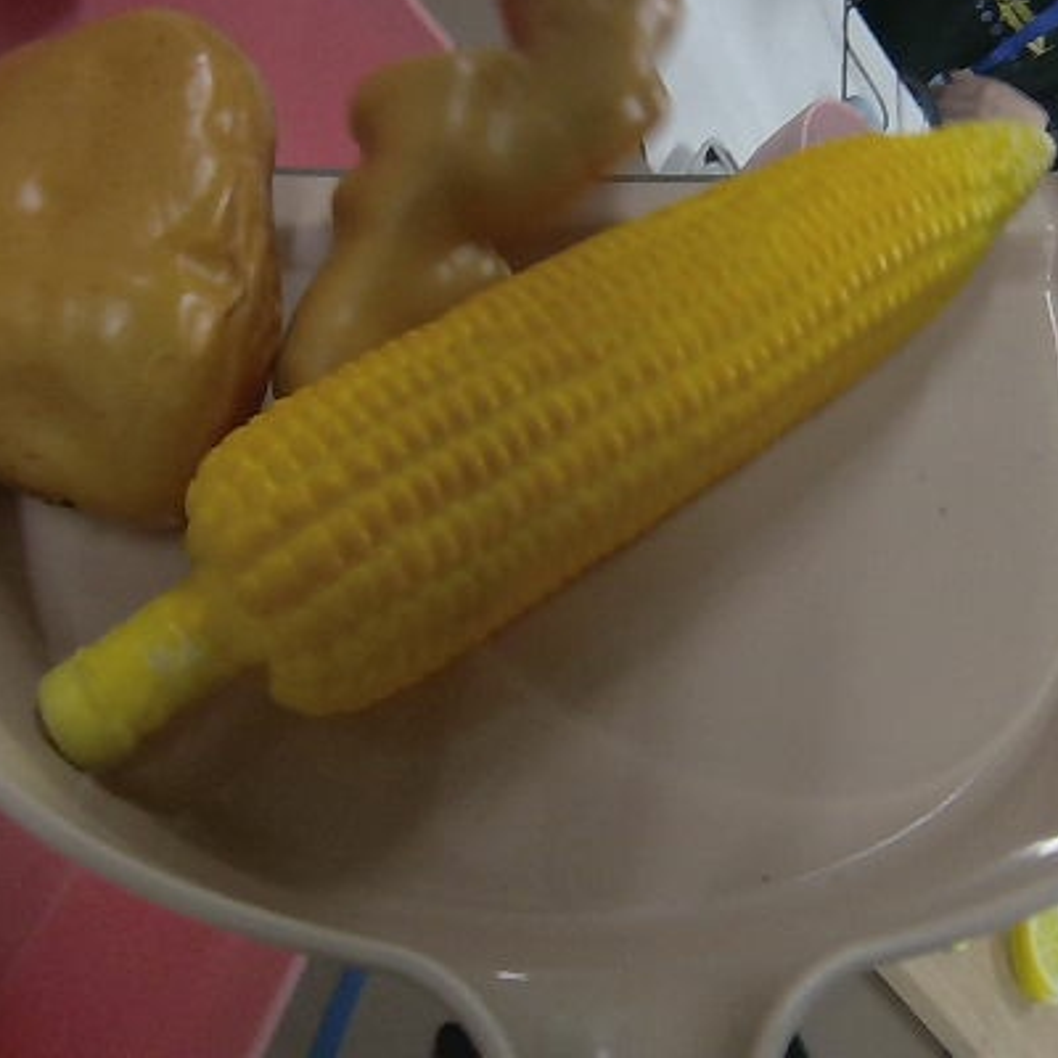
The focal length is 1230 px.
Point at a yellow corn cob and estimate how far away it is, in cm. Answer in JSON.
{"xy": [427, 490], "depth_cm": 15.6}
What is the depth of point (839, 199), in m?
0.20
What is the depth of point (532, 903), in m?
0.18
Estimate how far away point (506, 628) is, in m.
0.20
